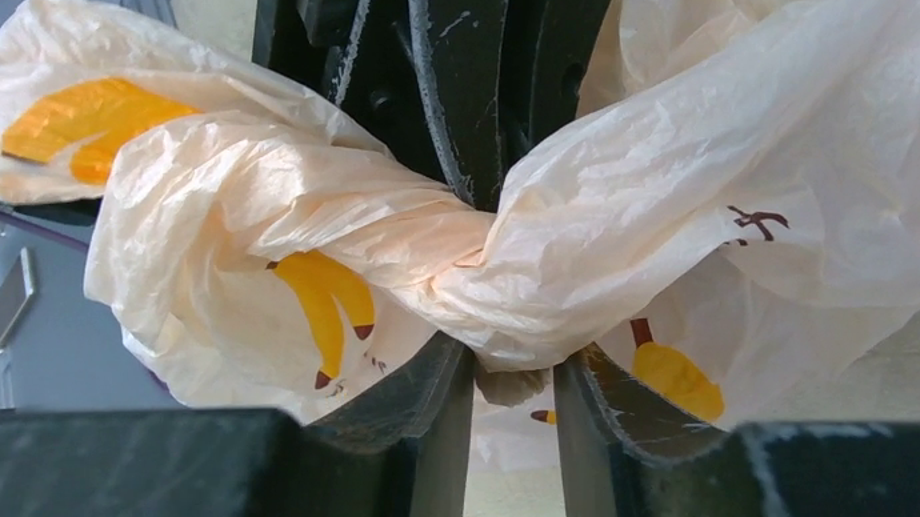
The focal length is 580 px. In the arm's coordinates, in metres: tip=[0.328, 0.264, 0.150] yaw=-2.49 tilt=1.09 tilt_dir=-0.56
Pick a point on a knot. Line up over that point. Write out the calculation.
Knot: at (467, 256)
Going straight down, the gripper lands at: (687, 331)
Gap right in the image ≈ 0.017 m (as if seen from straight overhead; perspective puts the point's pixel left of the landing spot)
Gap up in the image ≈ 0.014 m
Image right, in the arm's axes = (cos(yaw), sin(yaw)) = (cos(-2.49), sin(-2.49)) = (-0.795, -0.606)
Image up, in the arm's axes = (-sin(yaw), cos(yaw)) = (0.606, -0.795)
Move = gap right * image right + gap up * image up = 0.017 * (-0.795, -0.606) + 0.014 * (0.606, -0.795) = (-0.005, -0.021) m
Goal = tip + move = (0.328, 0.264) + (-0.005, -0.021) = (0.323, 0.243) m
Distance to move = sqrt((-0.005)^2 + (-0.021)^2) = 0.022 m
Lined up to begin with (within 0.02 m)? 0.022 >= 0.02, so no
